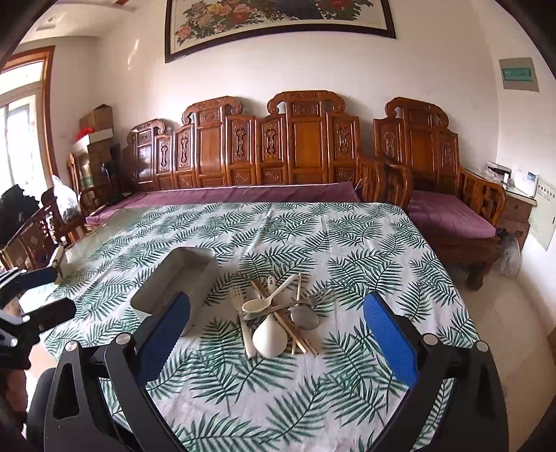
Depth-wise, of the point at (255, 265) and the point at (329, 195), the nearer is the point at (255, 265).
Looking through the camera, the point at (210, 291) is about 43 centimetres away.
The depth at the point at (303, 166) is 138 centimetres.
The point at (258, 134) sits 137 centimetres from the camera.
